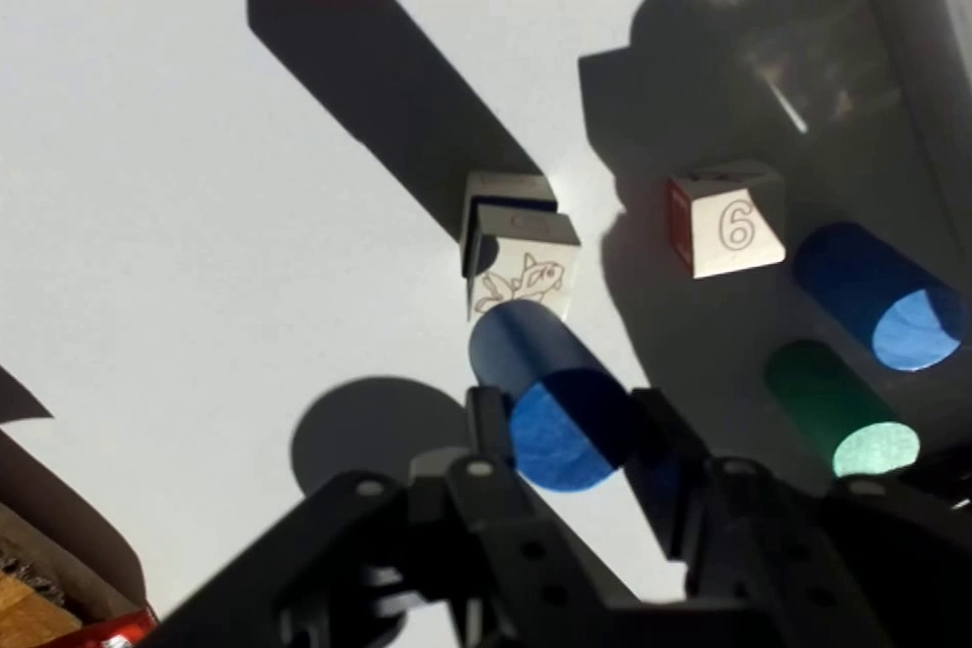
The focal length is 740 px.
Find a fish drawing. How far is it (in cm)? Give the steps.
Location: (539, 279)
Edge pixels: (484, 287), (563, 271)
Apparent size = sqrt((563 - 484)^2 + (287 - 271)^2) = 81 px
Physical size ≈ 2.4 cm
Depth = focal length * physical size / apparent size = 740 * 2.4 / 81 = 21.9 cm
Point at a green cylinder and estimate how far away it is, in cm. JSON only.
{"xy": [849, 423], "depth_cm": 25.4}
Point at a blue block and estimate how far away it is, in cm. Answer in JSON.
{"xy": [898, 310], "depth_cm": 22.7}
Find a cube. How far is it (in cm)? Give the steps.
Location: (723, 198)
Edge pixels: (668, 229), (783, 208)
Apparent size = sqrt((783 - 668)^2 + (229 - 208)^2) = 117 px
Physical size ≈ 3.8 cm
Depth = focal length * physical size / apparent size = 740 * 3.8 / 117 = 24.0 cm
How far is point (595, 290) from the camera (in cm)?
29.0
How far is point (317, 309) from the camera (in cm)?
29.5
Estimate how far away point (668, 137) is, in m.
0.260
